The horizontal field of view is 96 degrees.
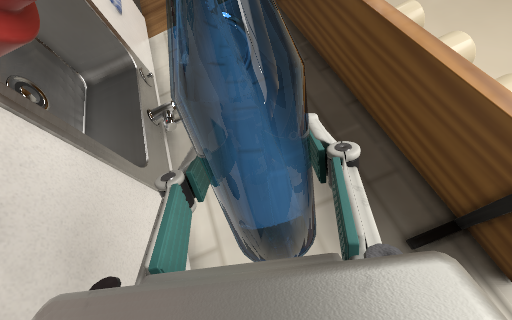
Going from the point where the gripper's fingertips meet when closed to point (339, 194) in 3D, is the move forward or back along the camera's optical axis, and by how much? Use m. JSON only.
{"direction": "back", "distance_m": 0.079}

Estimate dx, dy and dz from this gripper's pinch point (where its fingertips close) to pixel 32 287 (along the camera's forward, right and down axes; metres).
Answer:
(0.058, -0.224, 0.137)

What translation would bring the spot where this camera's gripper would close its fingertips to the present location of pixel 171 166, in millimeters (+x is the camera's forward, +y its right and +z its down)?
(512, -251, 29)

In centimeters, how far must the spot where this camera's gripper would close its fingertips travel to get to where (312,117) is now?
4.5

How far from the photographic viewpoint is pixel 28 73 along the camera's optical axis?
553mm

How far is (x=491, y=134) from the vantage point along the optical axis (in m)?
0.317

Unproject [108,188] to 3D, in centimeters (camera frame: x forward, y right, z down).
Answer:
(39.3, -25.1, 4.8)

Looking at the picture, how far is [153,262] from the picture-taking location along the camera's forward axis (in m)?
0.083

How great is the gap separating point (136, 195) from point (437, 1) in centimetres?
103.5

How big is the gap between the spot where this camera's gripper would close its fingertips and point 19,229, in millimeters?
270

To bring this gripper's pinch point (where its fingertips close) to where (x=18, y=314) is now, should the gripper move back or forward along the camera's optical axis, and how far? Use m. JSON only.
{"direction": "forward", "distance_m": 0.039}

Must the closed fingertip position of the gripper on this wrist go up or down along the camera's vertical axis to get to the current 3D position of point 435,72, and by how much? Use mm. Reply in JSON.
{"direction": "up", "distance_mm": 127}

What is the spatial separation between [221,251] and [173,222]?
18.73 inches

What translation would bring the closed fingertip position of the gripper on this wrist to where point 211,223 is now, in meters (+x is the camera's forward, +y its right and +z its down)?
(0.405, -0.112, 0.168)

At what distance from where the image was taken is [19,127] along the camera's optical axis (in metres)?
0.289

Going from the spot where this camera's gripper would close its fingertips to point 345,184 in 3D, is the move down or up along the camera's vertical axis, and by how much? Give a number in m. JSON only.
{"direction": "down", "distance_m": 0.020}

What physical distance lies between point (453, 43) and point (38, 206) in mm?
677

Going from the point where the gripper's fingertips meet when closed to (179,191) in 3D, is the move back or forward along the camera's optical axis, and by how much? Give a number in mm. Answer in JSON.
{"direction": "back", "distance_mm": 48}

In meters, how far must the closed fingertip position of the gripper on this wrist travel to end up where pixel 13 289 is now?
0.266

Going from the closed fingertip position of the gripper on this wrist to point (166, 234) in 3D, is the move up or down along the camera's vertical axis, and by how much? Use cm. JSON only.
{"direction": "down", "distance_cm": 4.0}
